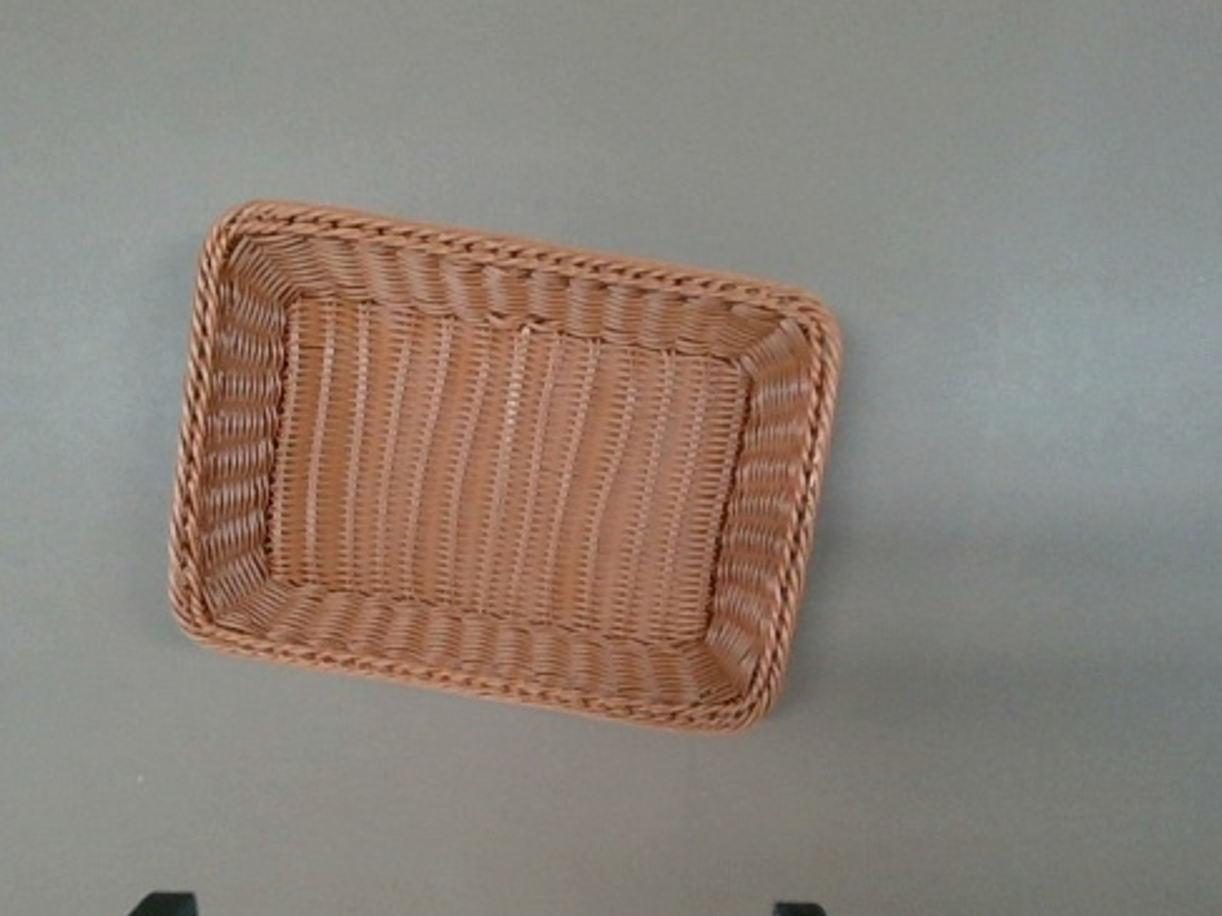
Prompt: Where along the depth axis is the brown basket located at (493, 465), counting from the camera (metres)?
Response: Depth: 0.587 metres.

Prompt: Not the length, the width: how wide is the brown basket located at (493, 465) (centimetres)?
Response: Around 24.6 centimetres, I'd say.

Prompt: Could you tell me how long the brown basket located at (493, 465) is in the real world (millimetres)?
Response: My estimate is 345 millimetres.

